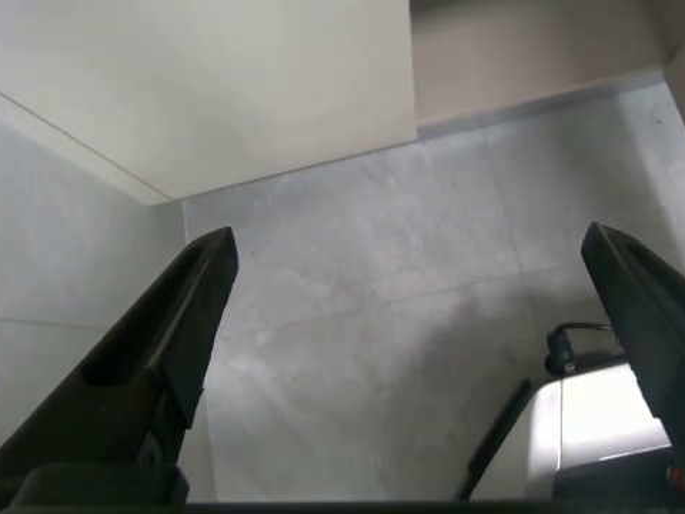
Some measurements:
Input: Could you tell me how far apart the surface at (281, 30) and the surface at (50, 233) really are? Measure in cm. Just the number.
Output: 34.6
Input: How far back from the lens is the surface at (281, 30)? Measure in cm. Just the number.
Output: 45.7
Input: The surface at (16, 134) is less than 26 cm from camera, true? Answer yes or no.
Output: No.
Input: Which of the surface at (628, 102) and the surface at (684, 77) is the camera farther from?
Output: surface at (628, 102)
Input: I need to know which of the surface at (50, 233) and the surface at (388, 459) is farther from the camera.
Output: surface at (388, 459)
Input: how far is the surface at (388, 459) from the surface at (628, 102) in real life
Measure in cm. Just the number.
Output: 73.2
